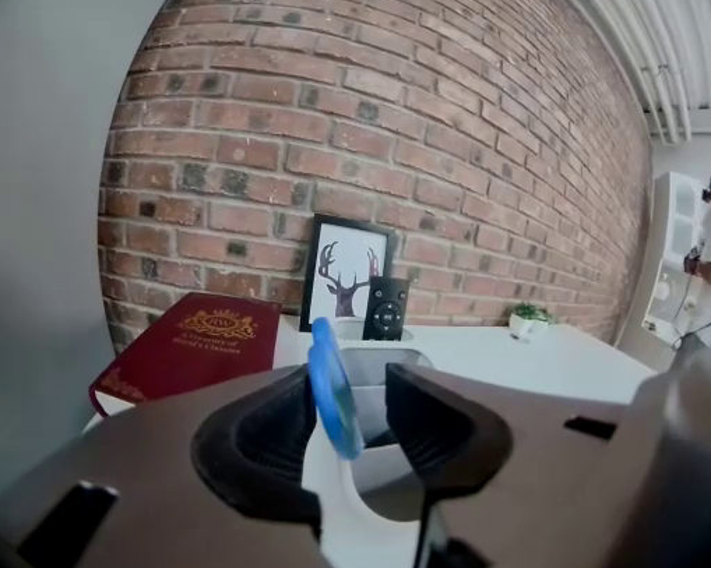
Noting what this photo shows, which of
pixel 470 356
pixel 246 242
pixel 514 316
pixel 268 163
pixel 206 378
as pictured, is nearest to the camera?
pixel 206 378

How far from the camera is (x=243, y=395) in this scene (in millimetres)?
68

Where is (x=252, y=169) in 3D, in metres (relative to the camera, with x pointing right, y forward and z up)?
(-0.177, 0.304, 0.191)

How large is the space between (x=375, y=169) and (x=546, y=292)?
2.345 ft

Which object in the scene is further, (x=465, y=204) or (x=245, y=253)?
(x=465, y=204)

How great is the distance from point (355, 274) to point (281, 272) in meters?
0.14

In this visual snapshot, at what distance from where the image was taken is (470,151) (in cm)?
37.2

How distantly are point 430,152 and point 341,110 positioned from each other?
191mm

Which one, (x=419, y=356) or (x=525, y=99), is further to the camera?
(x=525, y=99)

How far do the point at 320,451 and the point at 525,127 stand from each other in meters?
0.78

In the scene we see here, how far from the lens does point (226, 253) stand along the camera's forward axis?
0.34 meters

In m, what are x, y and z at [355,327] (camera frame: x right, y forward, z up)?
(0.000, 0.207, -0.043)

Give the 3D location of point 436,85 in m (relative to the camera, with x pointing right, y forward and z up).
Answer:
(0.170, 0.309, 0.405)

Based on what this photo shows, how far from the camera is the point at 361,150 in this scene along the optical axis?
0.33 meters

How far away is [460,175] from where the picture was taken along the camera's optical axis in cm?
38.5

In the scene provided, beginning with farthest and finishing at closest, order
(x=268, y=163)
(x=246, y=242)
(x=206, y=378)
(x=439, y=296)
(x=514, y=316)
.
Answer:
(x=514, y=316) → (x=439, y=296) → (x=246, y=242) → (x=268, y=163) → (x=206, y=378)

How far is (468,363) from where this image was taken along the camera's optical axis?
356mm

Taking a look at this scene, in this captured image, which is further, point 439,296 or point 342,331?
point 439,296

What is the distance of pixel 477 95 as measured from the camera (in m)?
0.33

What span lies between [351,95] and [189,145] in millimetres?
304

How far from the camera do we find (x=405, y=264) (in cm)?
42.5

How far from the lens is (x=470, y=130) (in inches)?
13.99

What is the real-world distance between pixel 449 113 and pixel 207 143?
47.3 cm
